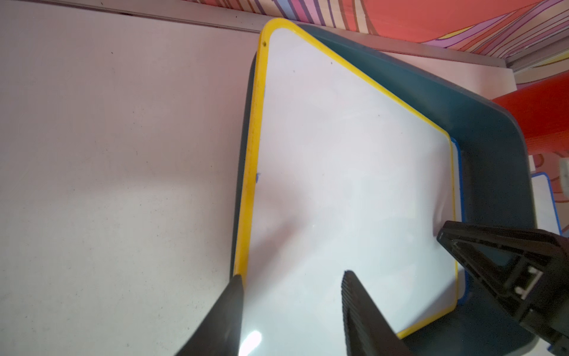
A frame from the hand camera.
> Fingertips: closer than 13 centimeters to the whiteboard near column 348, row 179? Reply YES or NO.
YES
